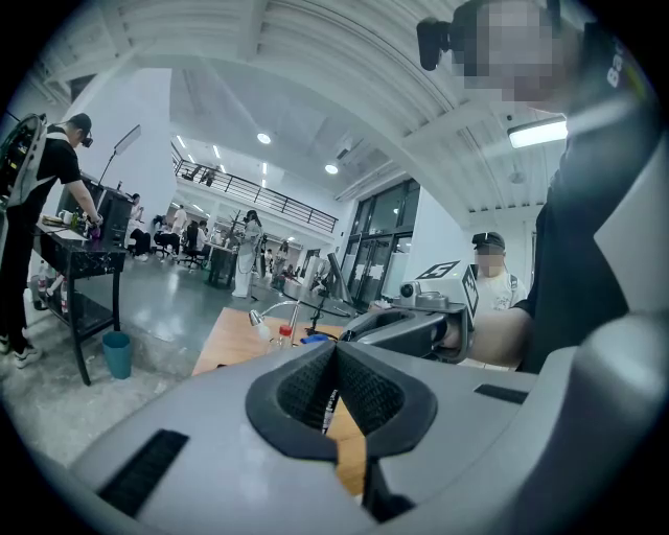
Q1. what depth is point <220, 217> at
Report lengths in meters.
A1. Looks like 4.416 meters.

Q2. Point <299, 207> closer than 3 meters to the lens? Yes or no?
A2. no

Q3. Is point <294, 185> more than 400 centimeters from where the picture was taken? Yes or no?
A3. yes

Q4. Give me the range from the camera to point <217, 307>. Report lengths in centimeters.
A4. Roughly 199.4 centimeters from the viewpoint.

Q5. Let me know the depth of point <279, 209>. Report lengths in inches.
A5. Its depth is about 203.2 inches.

